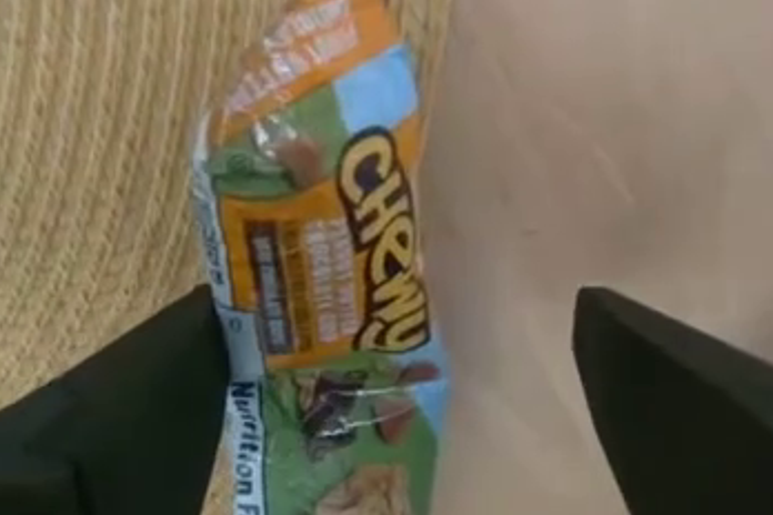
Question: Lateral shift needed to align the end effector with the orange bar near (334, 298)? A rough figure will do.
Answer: 1 cm left

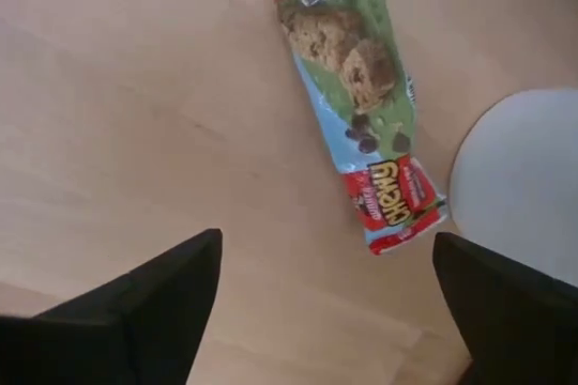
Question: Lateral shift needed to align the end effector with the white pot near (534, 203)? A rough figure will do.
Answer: 9 cm right

